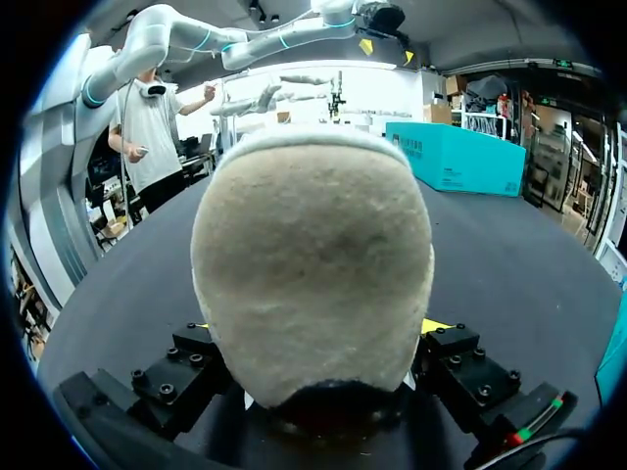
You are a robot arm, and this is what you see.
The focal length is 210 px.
Q: Looking at this photo, what's the depth of point x=475, y=154? Round it.
A: 1 foot
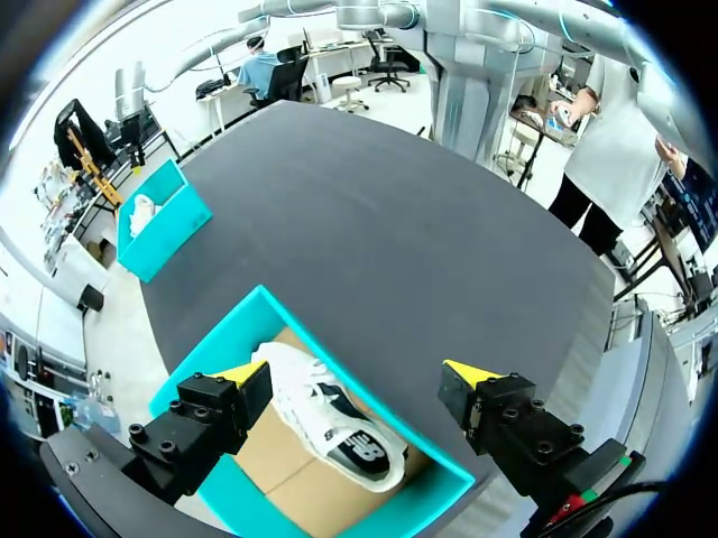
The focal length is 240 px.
Q: Looking at this photo, what's the depth of point x=205, y=104?
Options: 7 feet | 10 feet
A: 7 feet
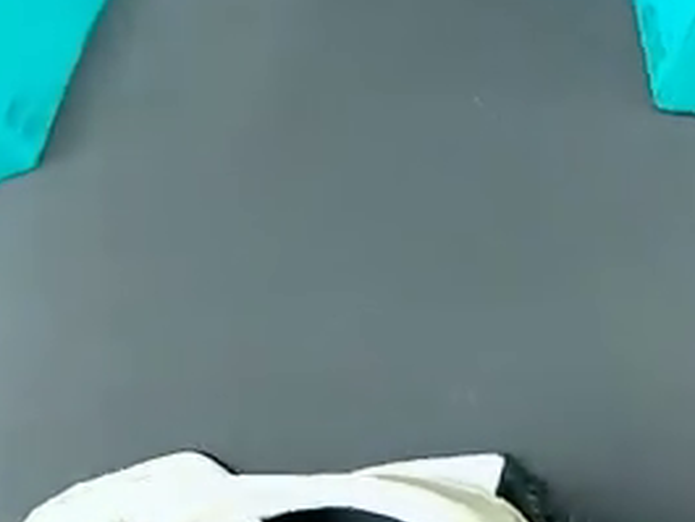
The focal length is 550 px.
Q: Looking at this photo, what's the depth of point x=476, y=190? Round it.
A: 1 foot
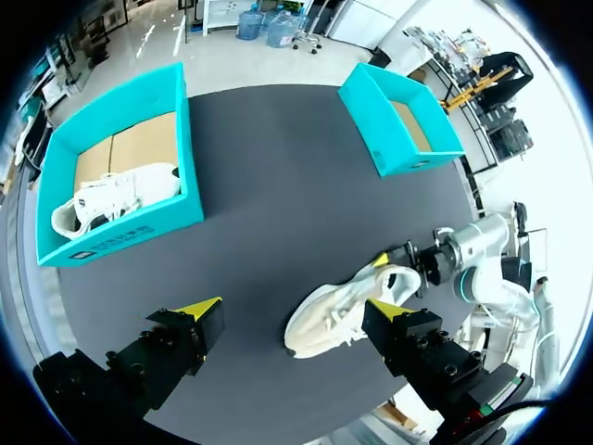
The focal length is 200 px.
Q: Looking at this photo, what's the depth of point x=283, y=341? Round it.
A: 1 foot
